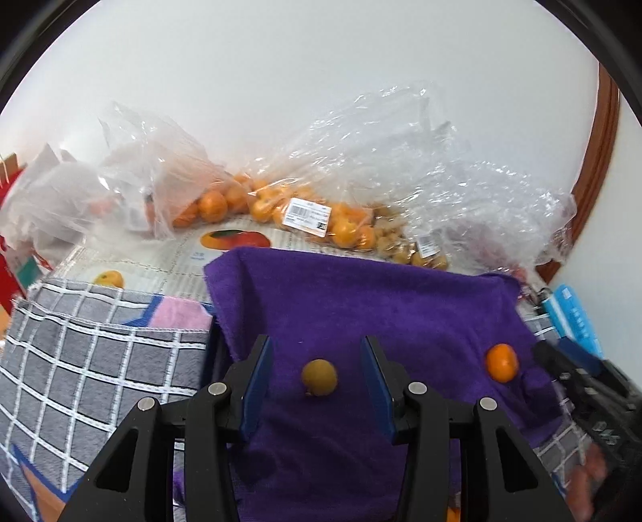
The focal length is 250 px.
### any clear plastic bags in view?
Yes, along the back.

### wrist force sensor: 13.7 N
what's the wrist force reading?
The wrist force sensor reads 13.7 N.

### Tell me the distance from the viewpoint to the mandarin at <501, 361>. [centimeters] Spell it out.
eighteen centimetres

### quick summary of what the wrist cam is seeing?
Black gripper jaws over a purple cloth with a couple of small round fruits on it, plus plastic bags of fruit behind and a grey checked cloth to the left.

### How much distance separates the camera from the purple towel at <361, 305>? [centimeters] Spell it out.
twenty-three centimetres

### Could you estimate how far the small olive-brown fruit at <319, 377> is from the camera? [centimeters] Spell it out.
fifteen centimetres

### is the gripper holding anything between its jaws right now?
No, the jaws are open with nothing gripped between them.

